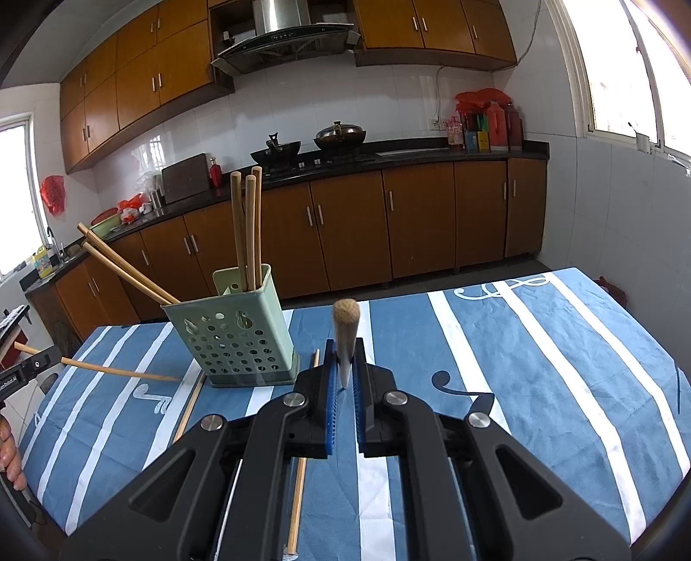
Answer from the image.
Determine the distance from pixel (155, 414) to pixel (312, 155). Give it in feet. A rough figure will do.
roughly 6 ft
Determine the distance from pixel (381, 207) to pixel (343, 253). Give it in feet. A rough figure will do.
roughly 1 ft
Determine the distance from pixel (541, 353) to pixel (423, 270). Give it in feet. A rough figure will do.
roughly 4 ft
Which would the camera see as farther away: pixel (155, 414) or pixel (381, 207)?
pixel (381, 207)
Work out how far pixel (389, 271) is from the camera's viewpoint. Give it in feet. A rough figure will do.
roughly 5 ft
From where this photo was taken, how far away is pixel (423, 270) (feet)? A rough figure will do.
roughly 5 ft
